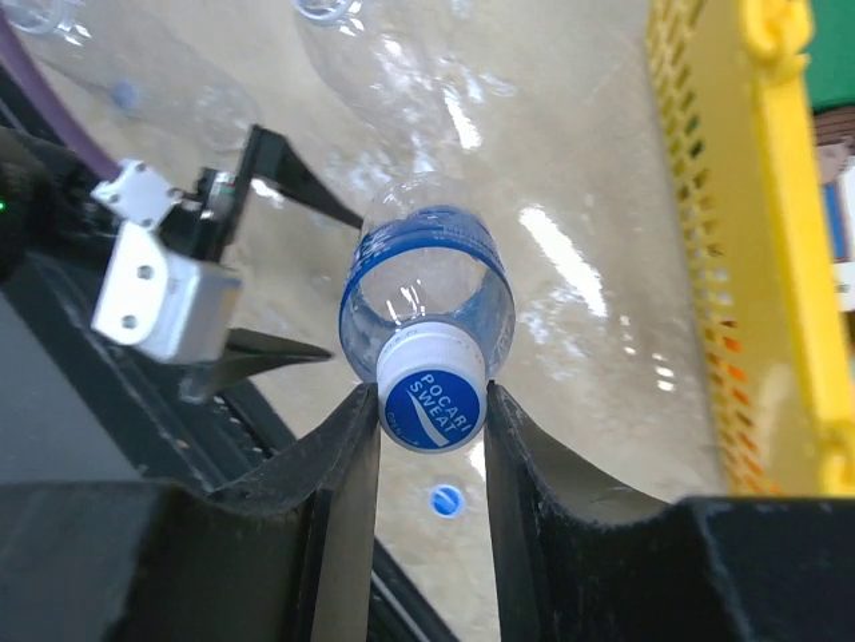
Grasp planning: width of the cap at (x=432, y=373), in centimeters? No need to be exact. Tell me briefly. Close to 3 centimeters.
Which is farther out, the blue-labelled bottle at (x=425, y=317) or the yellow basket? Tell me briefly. The yellow basket, by depth.
